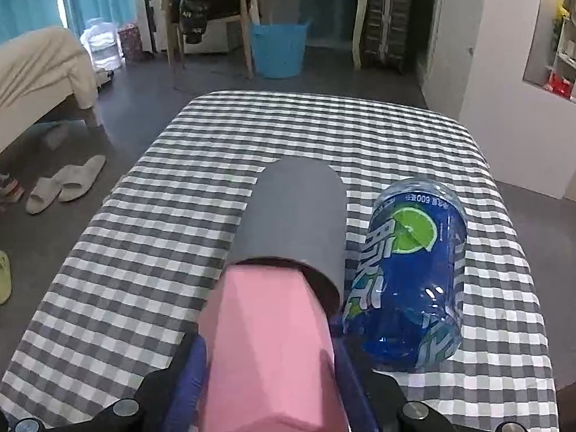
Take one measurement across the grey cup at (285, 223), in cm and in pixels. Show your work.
True size ≈ 6.3 cm
Opposite edges: (246, 208), (345, 247)
Apparent size = √((345 − 246)² + (247 − 208)²) = 106 px
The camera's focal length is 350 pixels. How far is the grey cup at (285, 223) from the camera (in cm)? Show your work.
Distance from the camera = focal length × true size ÷ apparent size = 350 × 6.3 ÷ 106 = 20.8 cm
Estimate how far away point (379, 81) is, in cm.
185.9
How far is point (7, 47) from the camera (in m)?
0.93
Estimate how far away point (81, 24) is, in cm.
255.6
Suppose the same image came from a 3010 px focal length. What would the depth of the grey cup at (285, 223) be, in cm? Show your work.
Distance from the camera = focal length × true size ÷ apparent size = 3010 × 6.3 ÷ 106 = 178.9 cm
